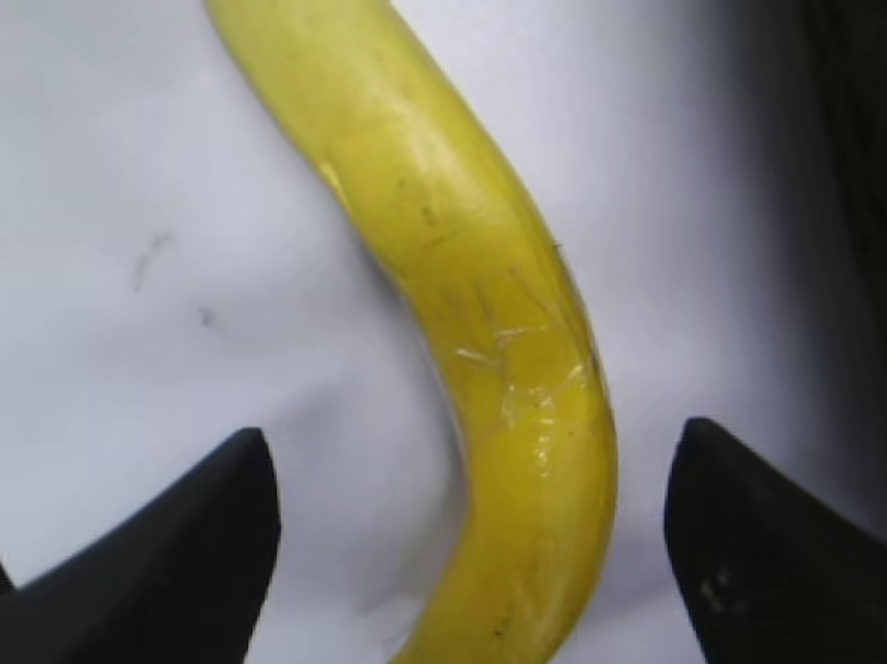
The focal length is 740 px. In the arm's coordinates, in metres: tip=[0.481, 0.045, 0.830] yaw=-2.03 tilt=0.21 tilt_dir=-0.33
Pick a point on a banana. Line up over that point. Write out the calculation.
Banana: at (483, 344)
Going straight down, the gripper lands at: (477, 469)
Offset right in the image ≈ 0.001 m
Offset up in the image ≈ 0.022 m
Image right, in the arm's axes = (cos(yaw), sin(yaw)) = (cos(-2.03), sin(-2.03)) = (-0.443, -0.896)
Image up, in the arm's axes = (-sin(yaw), cos(yaw)) = (0.896, -0.443)
Move = offset right · image right + offset up · image up = 0.001 · (-0.443, -0.896) + 0.022 · (0.896, -0.443) = (0.019, -0.011) m
New position = tip + move = (0.481, 0.045) + (0.019, -0.011) = (0.500, 0.034) m
Distance to move = √(0.019² + (-0.011)²) = 0.022 m
Lined up to begin with (within 0.02 m)? 0.022 ≥ 0.02, so no
